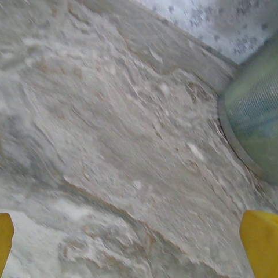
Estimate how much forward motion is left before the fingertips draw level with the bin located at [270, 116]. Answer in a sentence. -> The approach-axis offset between the TCP and the bin located at [270, 116] is 0.221 metres.
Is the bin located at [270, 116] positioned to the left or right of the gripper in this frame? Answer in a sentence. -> Compared with the jaws, the bin located at [270, 116] is off to the right.
